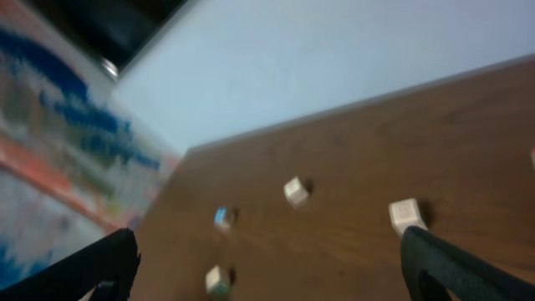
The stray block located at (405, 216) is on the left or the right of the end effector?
right
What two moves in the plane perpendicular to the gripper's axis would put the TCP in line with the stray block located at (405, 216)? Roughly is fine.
17 cm to the right, 14 cm down
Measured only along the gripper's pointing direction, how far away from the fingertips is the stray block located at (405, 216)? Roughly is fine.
19 cm
